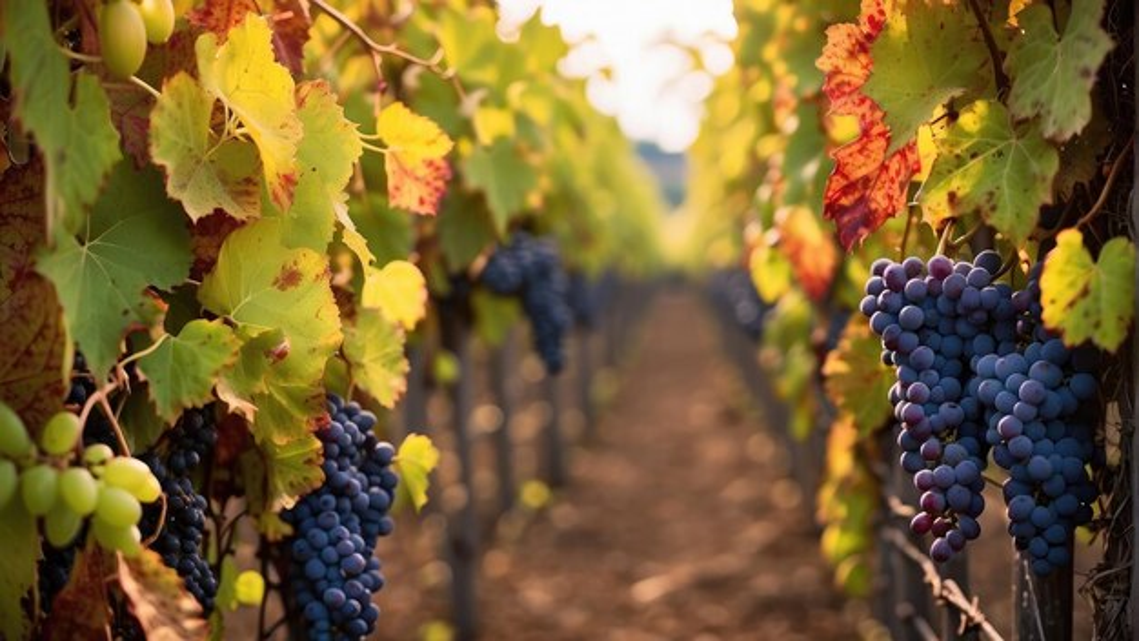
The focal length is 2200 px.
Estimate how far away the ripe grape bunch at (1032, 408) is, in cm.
106.1
